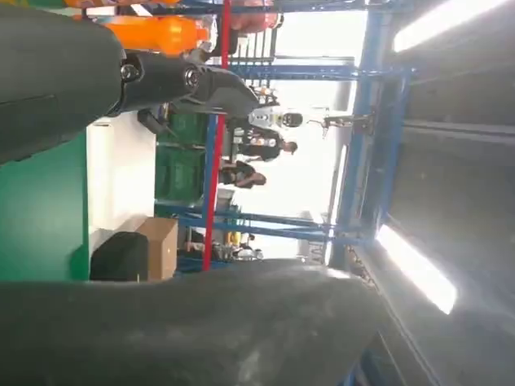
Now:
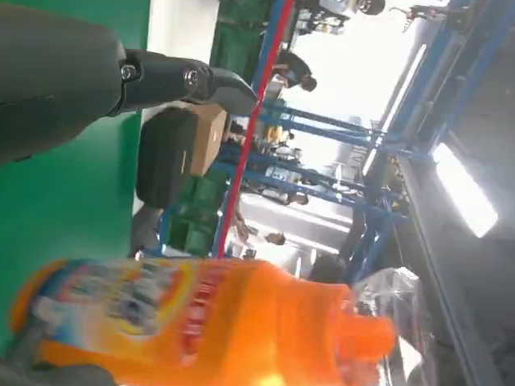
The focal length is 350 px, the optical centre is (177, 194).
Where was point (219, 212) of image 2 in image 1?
hidden
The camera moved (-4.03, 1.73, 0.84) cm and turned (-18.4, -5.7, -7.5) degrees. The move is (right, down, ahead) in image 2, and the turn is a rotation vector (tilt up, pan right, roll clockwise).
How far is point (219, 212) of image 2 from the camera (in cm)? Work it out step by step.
In image 1: hidden, so can't triangulate
Depth ≈ 332.4 cm
